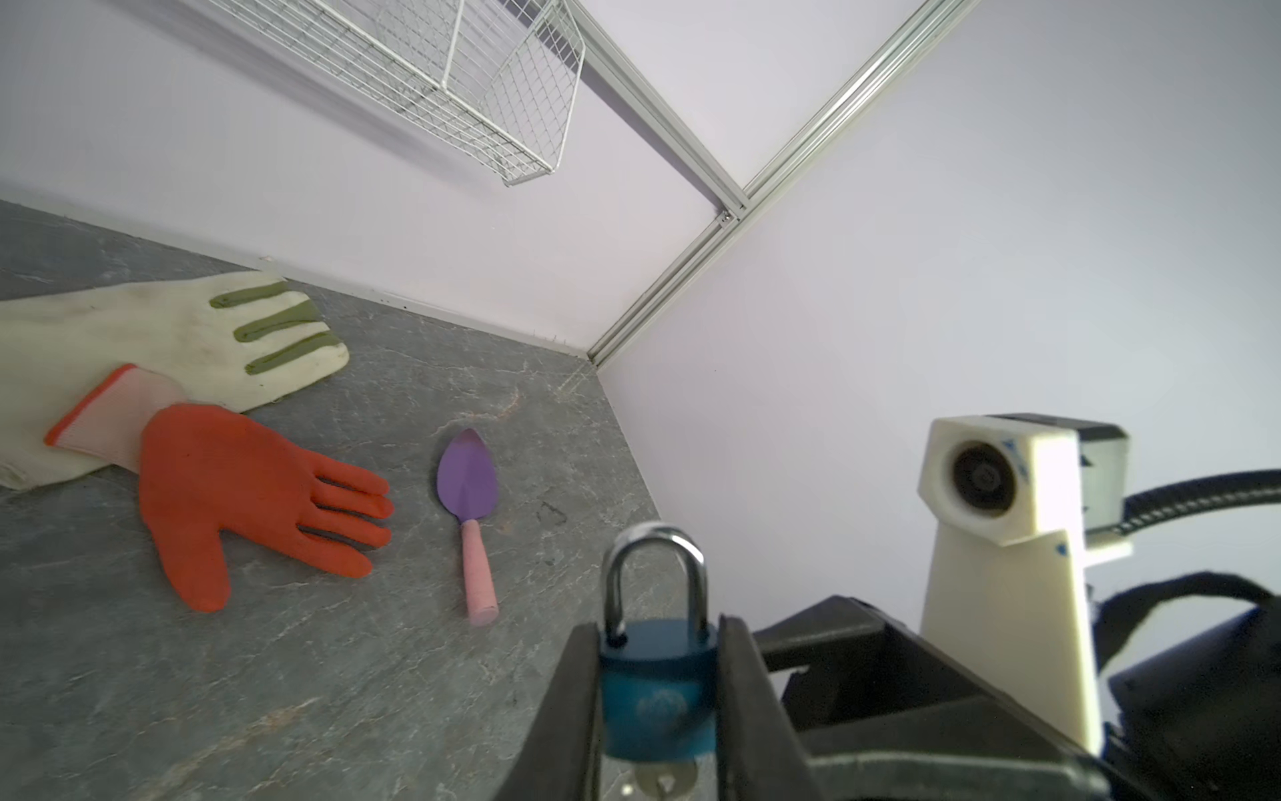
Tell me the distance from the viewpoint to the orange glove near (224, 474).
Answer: Approximately 33.4 cm
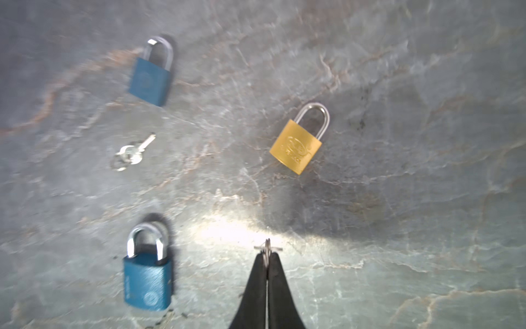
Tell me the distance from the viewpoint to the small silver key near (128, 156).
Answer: Approximately 14.7 cm
